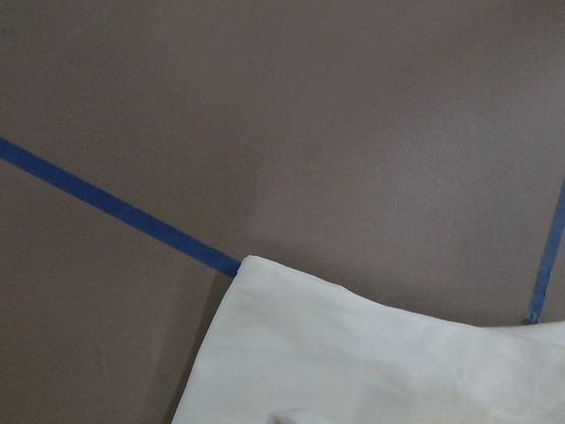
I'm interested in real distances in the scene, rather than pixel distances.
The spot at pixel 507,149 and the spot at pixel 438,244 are 8.9 cm apart.
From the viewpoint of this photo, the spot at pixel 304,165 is 27.8 cm away.
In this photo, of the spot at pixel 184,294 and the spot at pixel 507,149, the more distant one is the spot at pixel 507,149.
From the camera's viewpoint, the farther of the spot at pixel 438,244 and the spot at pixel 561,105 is the spot at pixel 561,105.
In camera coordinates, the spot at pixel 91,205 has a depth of 24.5 cm.
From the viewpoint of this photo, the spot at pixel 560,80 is 33.9 cm away.
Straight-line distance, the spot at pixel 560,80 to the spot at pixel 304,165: 21.3 cm.
